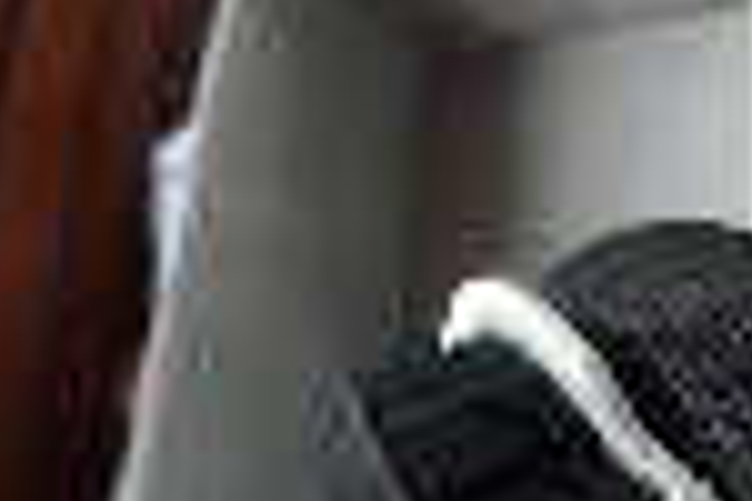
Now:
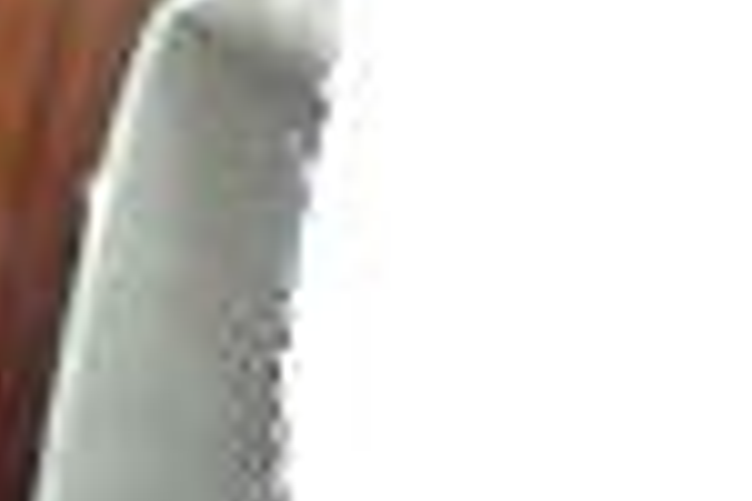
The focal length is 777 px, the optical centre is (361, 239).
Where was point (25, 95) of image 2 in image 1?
[81, 64]
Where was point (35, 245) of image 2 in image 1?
[101, 219]
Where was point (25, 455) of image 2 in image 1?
[98, 444]
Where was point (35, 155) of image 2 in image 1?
[95, 127]
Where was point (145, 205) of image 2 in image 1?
[242, 145]
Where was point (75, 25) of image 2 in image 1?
out of view
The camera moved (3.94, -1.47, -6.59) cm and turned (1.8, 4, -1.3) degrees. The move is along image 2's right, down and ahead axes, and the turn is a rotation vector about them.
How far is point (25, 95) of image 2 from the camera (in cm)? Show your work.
Match in image 1: (81, 64)
Lens distortion: too large to triangulate
Depth ~ 123.8 cm
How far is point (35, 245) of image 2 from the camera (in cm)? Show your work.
Match in image 1: (101, 219)
Lens distortion: too large to triangulate
Depth ~ 118.0 cm
